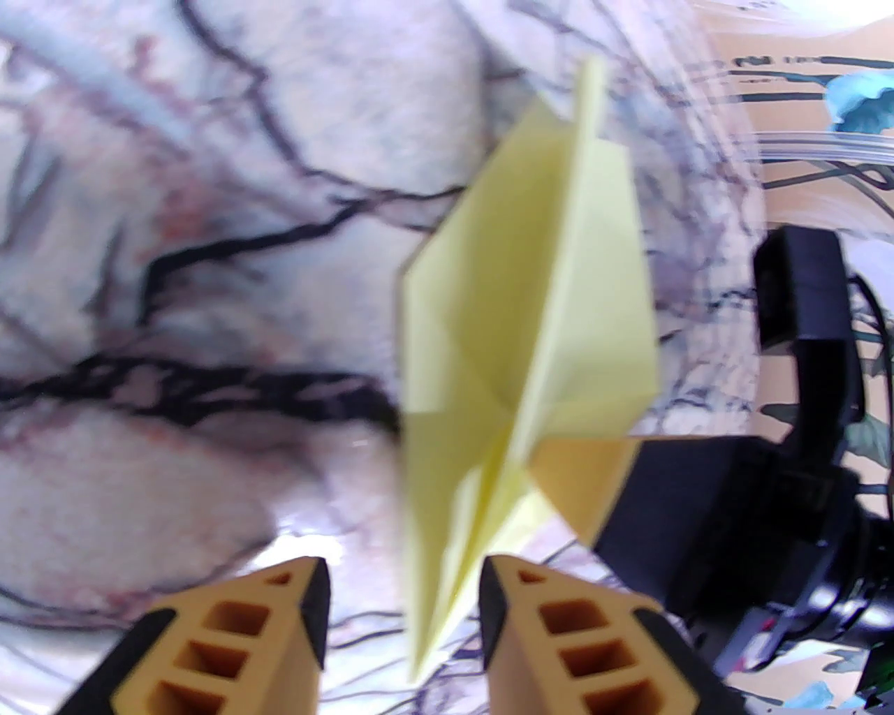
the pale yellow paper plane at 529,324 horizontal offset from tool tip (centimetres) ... right 5
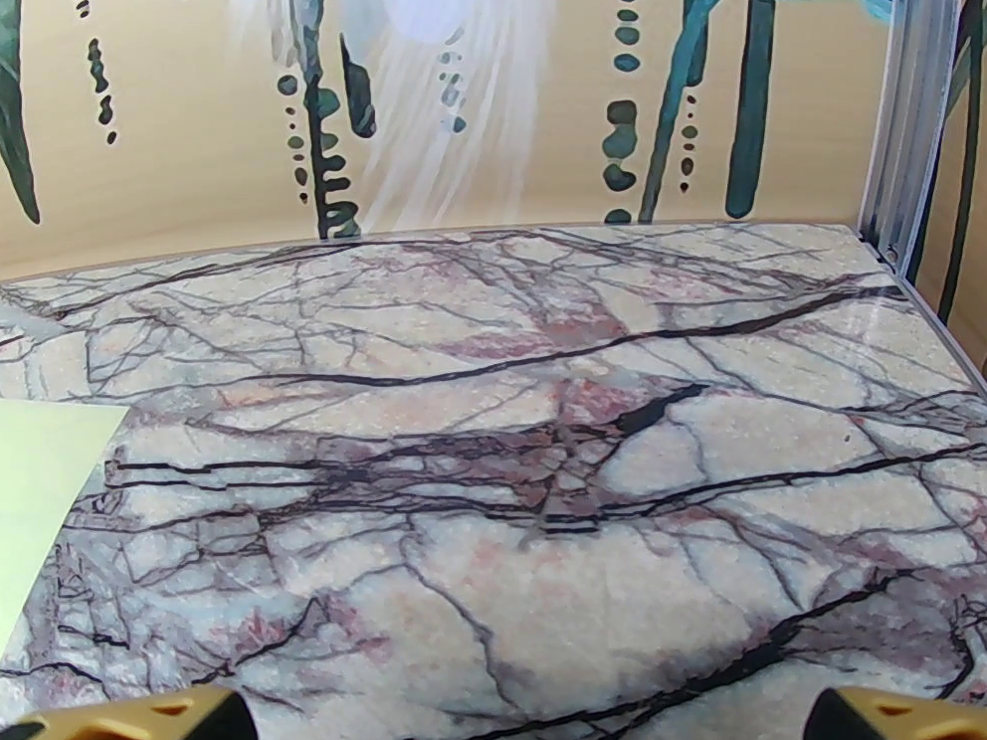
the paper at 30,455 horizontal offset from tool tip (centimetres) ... left 26
